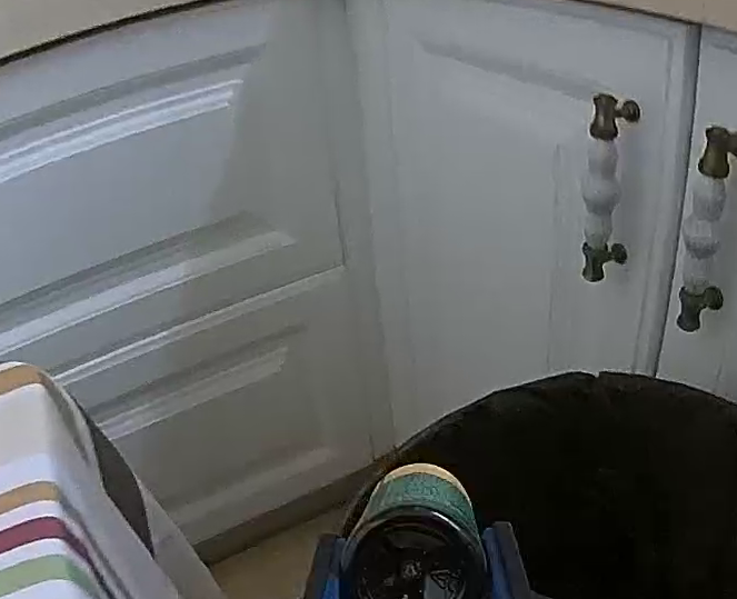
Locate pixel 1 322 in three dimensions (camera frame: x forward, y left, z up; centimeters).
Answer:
(59.3, 35.5, -1.3)

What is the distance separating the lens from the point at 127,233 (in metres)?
0.62

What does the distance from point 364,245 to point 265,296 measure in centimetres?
12.4

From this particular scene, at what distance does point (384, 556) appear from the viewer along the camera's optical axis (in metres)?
0.10

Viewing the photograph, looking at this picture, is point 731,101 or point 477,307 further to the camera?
point 477,307

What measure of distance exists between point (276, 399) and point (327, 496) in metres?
0.20

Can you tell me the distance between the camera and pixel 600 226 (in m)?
0.38

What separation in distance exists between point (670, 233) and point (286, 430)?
57.2 centimetres

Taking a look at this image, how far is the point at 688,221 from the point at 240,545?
747mm

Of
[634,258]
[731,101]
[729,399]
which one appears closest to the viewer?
[731,101]

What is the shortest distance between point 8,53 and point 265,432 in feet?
1.72

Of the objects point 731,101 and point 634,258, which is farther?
point 634,258

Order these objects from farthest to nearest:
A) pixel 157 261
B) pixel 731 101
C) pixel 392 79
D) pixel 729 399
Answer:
1. pixel 157 261
2. pixel 392 79
3. pixel 729 399
4. pixel 731 101

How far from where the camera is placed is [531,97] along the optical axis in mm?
441

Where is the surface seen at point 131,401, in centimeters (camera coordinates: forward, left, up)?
(70.3, 25.8, -10.5)

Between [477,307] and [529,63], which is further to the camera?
[477,307]

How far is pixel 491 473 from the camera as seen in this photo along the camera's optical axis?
35.1 cm

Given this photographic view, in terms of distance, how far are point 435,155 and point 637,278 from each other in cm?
23.5

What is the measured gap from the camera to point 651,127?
35.1cm

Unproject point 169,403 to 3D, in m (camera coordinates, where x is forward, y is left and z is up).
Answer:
(0.728, 0.222, -0.112)

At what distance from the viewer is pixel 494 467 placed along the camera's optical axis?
1.152 feet

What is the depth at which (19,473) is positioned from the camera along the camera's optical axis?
239 millimetres

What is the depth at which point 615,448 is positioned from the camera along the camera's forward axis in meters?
0.35
